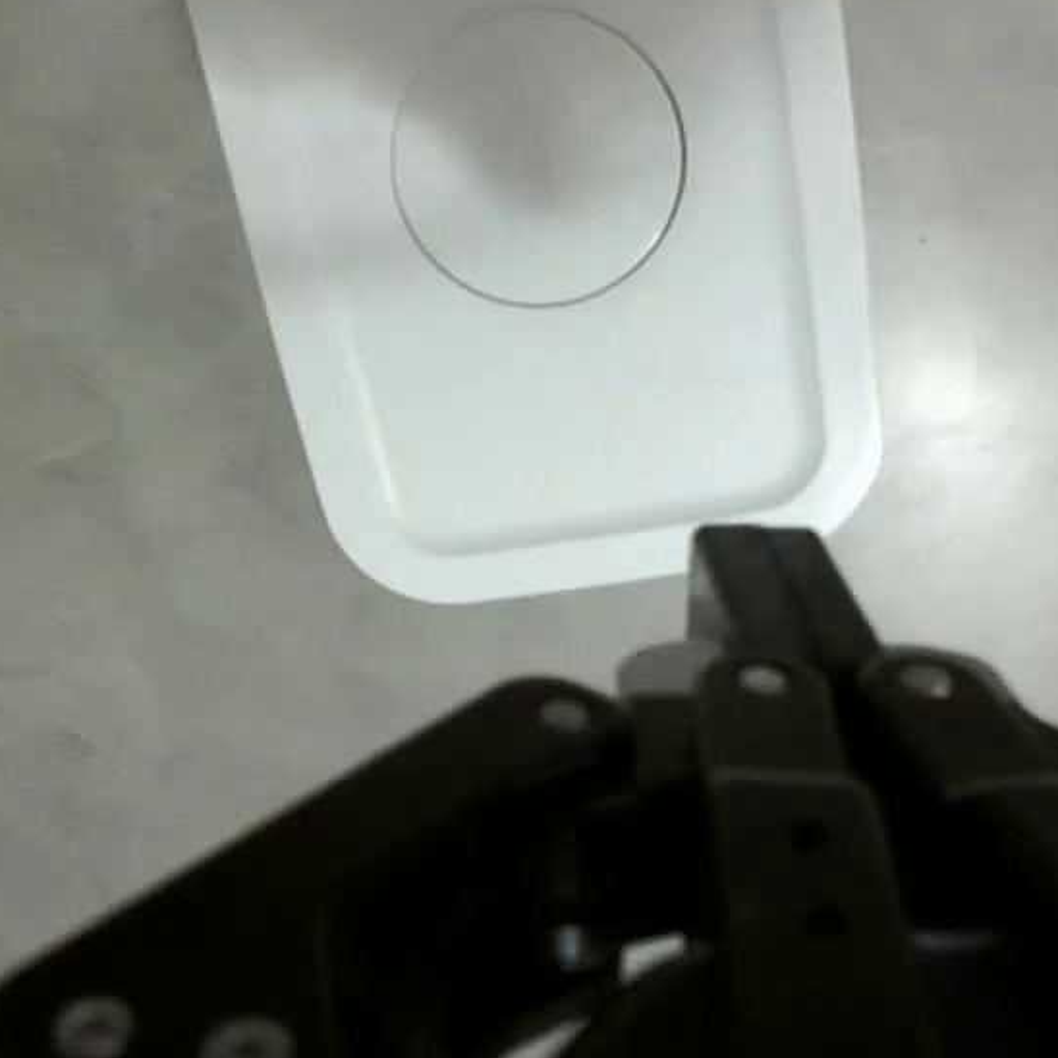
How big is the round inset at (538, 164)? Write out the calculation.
Real span ≈ 5.0 cm
Edge pixels: (538, 10), (538, 306)
Span in the image = 306 − 10 = 296 px
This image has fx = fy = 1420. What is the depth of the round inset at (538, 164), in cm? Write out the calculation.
Depth = focal length × real span ÷ span in the image = 1420 × 5.0 ÷ 296 = 24.0 cm
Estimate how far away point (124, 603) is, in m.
0.48
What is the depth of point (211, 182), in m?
0.42
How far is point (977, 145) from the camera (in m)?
0.40
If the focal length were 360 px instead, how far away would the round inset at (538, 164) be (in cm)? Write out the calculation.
Depth = focal length × real span ÷ span in the image = 360 × 5.0 ÷ 296 = 6.1 cm
